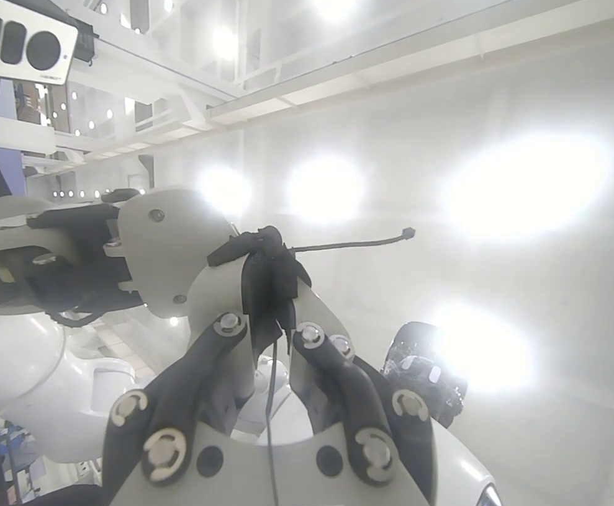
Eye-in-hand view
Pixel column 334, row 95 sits 433.0 cm from the camera.
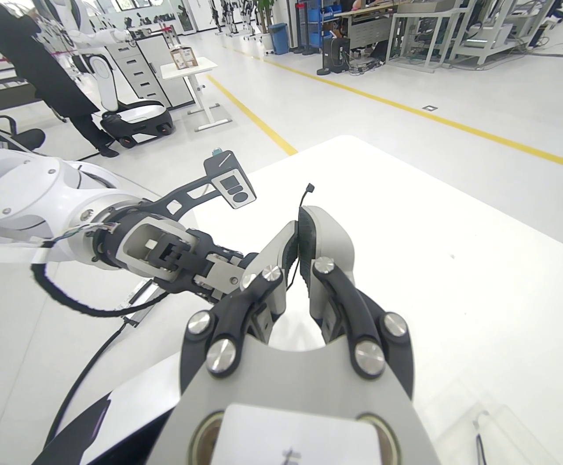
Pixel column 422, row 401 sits 25.5 cm from the camera.
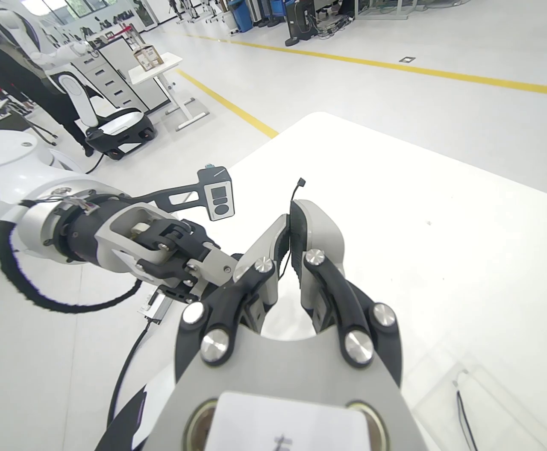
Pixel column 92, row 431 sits 91.3 cm from the camera.
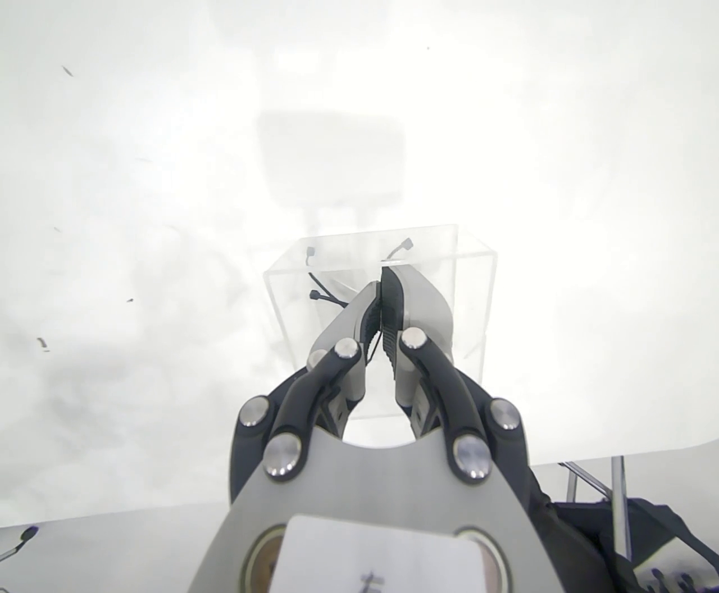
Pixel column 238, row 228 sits 13.1 cm from the camera.
